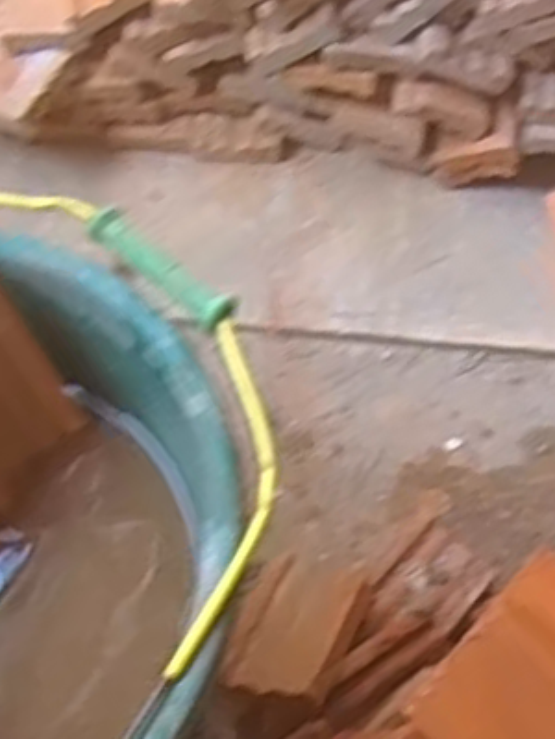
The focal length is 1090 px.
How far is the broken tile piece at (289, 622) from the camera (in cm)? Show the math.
Opposite edges: (346, 567), (259, 695)
Real size ≈ 8.5 cm
Size in the image = √((346 - 259)² + (695 - 567)²) = 155 px
Depth = focal length × real size / size in the image = 1090 × 8.5 / 155 = 59.8 cm
